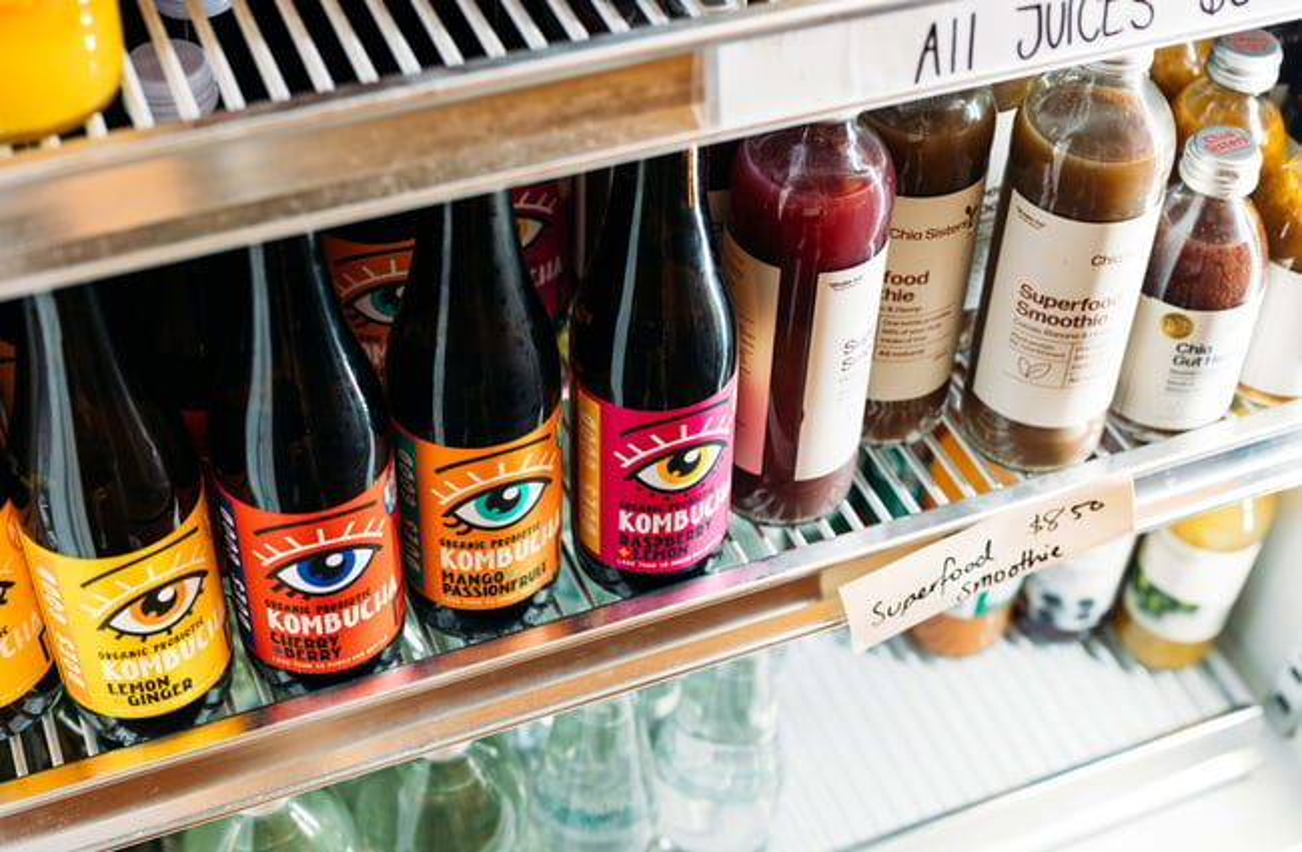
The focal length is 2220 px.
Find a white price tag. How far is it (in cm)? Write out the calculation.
Position in the image: (986, 558)
Edge pixels: (846, 618), (1132, 494)
Apparent size = √((1132 − 846)² + (618 − 494)²) = 312 px
Real size ≈ 13.6 cm
Depth = focal length × real size / apparent size = 2220 × 13.6 / 312 = 96.8 cm
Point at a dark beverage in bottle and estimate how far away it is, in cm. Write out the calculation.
Position in the image: (115, 532)
Edge pixels: (55, 291), (167, 732)
Apparent size = √((167 − 55)² + (732 − 291)²) = 455 px
Real size ≈ 17.0 cm
Depth = focal length × real size / apparent size = 2220 × 17.0 / 455 = 82.9 cm
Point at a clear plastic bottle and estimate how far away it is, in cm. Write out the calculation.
Position in the image: (1086, 273)
Edge pixels: (1018, 466), (1118, 57)
Apparent size = √((1118 − 1018)² + (466 − 57)²) = 421 px
Real size ≈ 17.5 cm
Depth = focal length × real size / apparent size = 2220 × 17.5 / 421 = 92.3 cm
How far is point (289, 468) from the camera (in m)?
0.856
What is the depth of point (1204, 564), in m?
1.240
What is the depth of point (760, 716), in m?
1.241
